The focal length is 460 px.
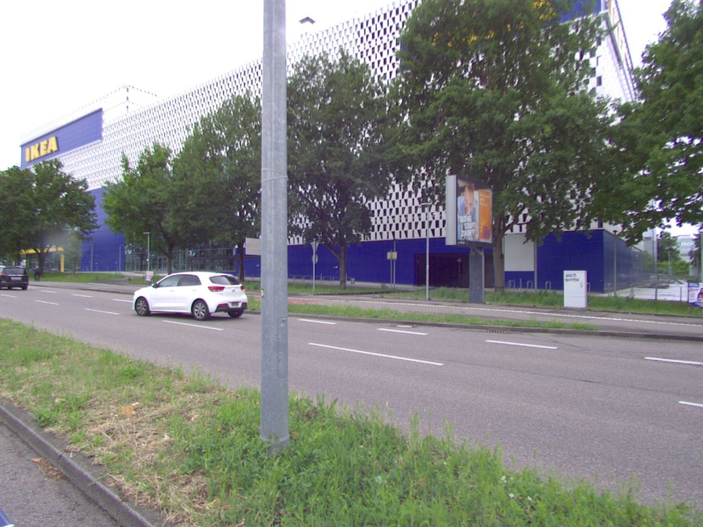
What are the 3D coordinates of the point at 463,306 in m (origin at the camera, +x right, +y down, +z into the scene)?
(4.69, 1.75, 19.49)

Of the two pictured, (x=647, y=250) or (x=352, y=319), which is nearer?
(x=352, y=319)

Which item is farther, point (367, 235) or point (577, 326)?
point (367, 235)

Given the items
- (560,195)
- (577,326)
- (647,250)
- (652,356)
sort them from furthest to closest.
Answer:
1. (647,250)
2. (560,195)
3. (577,326)
4. (652,356)

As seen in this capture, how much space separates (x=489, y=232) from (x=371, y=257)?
26371 mm

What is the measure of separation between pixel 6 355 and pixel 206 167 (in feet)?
106

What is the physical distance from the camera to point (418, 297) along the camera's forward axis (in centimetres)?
2307

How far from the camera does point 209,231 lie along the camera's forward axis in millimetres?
37359

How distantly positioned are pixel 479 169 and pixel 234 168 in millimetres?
19637

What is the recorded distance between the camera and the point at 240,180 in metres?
35.5

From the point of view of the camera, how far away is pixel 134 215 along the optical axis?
4349 centimetres

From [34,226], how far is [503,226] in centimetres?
6854

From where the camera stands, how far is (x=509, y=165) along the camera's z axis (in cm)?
2221

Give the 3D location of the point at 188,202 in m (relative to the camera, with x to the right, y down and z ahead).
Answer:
(-13.37, -4.84, 36.69)

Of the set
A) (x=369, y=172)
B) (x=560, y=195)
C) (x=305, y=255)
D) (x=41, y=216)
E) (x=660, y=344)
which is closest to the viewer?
(x=660, y=344)

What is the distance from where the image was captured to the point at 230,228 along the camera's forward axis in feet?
123

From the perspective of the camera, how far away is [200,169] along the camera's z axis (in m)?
36.8

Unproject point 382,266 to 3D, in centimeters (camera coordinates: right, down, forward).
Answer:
(308, 25, 4650)

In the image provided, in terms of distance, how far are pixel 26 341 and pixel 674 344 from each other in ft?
43.8

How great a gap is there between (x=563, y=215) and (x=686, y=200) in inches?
198

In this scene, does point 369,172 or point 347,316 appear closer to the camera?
point 347,316

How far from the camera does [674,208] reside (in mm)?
22468

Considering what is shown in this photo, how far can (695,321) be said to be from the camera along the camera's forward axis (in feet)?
49.7
